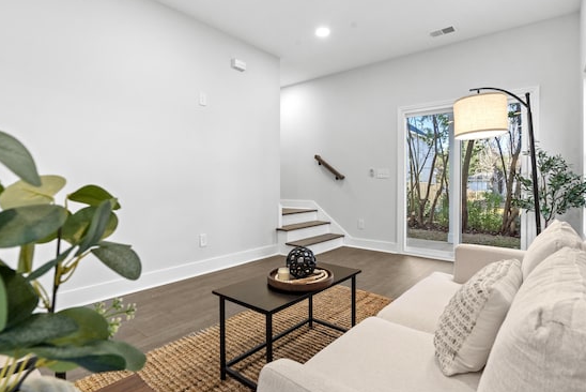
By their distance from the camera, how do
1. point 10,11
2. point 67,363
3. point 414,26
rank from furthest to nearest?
1. point 414,26
2. point 10,11
3. point 67,363

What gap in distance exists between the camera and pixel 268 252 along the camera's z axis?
4523mm

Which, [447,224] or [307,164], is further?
[307,164]

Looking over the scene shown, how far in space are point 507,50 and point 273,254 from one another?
3.68 metres

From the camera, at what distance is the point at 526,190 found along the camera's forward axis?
3.48m

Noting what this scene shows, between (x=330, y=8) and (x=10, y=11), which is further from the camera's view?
(x=330, y=8)

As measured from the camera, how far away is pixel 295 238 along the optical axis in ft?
15.6

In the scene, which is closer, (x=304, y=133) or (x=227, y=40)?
(x=227, y=40)

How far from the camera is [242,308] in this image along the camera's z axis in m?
2.70

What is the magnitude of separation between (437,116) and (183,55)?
127 inches

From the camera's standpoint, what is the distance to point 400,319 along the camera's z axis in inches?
63.5

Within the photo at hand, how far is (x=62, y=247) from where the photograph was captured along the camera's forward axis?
8.85 feet

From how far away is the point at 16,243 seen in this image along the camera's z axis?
1.26 feet

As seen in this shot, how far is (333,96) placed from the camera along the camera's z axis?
534 centimetres

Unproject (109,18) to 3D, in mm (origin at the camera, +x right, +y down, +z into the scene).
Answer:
(-1578, -1526, 2956)

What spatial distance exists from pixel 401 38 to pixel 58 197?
3.84 meters

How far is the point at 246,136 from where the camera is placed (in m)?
4.19

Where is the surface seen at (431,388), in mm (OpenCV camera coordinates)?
(422, 583, 1058)

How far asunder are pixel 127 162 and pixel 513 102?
4.16 meters

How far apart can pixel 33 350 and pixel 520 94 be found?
4.59 meters

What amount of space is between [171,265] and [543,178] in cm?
385

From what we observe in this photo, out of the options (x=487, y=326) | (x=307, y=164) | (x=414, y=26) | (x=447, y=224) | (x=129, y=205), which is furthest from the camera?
(x=307, y=164)

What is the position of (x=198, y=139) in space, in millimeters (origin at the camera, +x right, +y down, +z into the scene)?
(-1003, -598, 3662)
